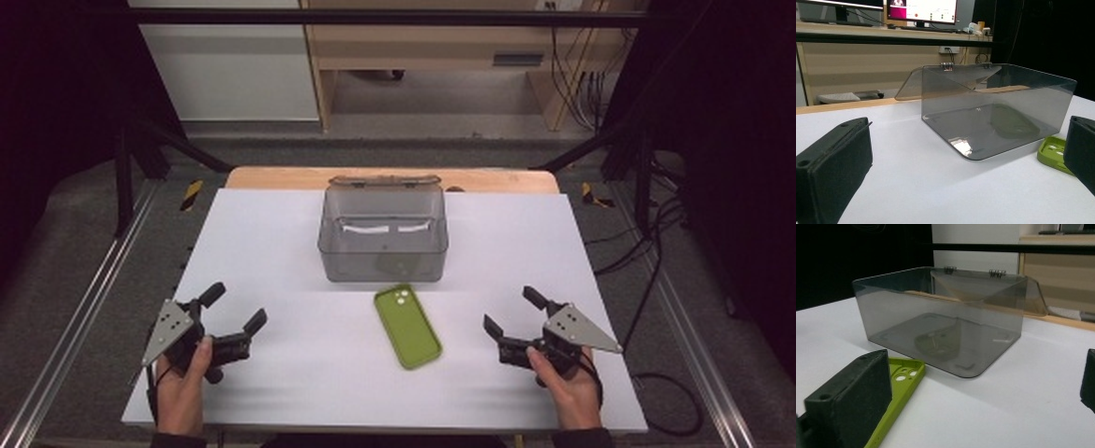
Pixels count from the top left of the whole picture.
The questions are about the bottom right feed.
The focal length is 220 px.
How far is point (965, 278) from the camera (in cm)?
40.7
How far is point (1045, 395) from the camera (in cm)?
24.3
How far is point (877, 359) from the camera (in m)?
0.083
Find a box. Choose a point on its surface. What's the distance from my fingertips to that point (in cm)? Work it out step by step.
Where the fingertips would meet: pixel (984, 361), depth ≈ 11.2 cm
Box: pixel (945, 319), depth ≈ 24.7 cm
Ahead = object depth - fingertip depth = 24.7 - 11.2 = 13.5 cm
Right of the fingertips ≈ -3.2 cm
Down from the fingertips ≈ -3.8 cm
Straight-line distance = √(ahead² + right² + down²) = √(13.5² + (-3.2)² + (-3.8)²) = 14.4 cm
